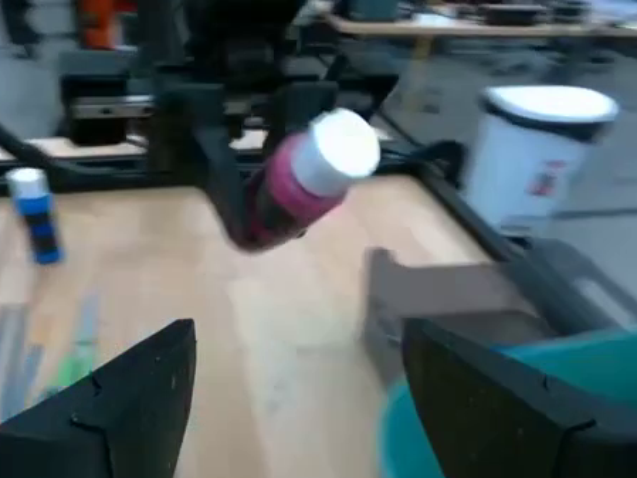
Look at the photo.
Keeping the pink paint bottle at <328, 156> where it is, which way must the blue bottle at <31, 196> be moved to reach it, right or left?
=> Right
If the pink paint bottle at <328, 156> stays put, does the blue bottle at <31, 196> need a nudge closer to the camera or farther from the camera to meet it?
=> Closer
